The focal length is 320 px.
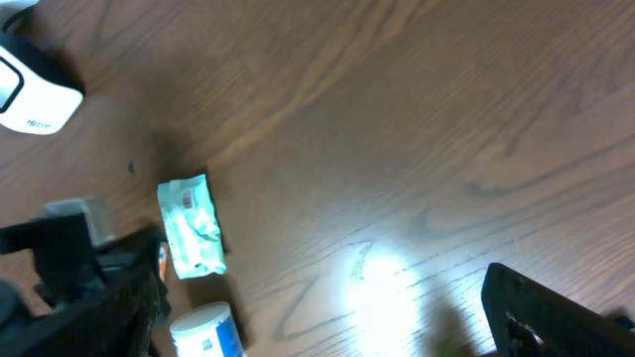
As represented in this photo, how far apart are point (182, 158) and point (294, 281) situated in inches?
8.65

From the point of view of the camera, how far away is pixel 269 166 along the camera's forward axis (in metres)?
0.40

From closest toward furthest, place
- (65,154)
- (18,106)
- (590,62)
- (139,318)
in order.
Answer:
(139,318) < (590,62) < (18,106) < (65,154)

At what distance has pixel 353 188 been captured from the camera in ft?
1.26

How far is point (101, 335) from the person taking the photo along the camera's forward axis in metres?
0.07

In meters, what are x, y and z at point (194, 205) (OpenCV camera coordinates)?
(-0.154, 0.037, 0.413)

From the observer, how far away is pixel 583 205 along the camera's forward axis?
1.093 ft

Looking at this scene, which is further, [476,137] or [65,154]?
[65,154]

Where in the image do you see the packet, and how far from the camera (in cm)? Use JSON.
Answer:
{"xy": [190, 228], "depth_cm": 41.1}

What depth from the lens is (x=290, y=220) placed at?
406 mm

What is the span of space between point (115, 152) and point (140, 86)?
100 mm

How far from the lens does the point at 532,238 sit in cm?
34.8

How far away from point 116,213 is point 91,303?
45.5 cm

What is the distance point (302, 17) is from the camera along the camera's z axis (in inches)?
14.57

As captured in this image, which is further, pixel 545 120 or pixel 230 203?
pixel 230 203

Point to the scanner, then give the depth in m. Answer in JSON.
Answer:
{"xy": [30, 95], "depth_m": 0.397}

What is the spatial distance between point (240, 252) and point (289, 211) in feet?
0.30

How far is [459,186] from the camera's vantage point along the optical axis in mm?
357

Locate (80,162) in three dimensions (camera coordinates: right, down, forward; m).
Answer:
(-0.341, -0.022, 0.465)
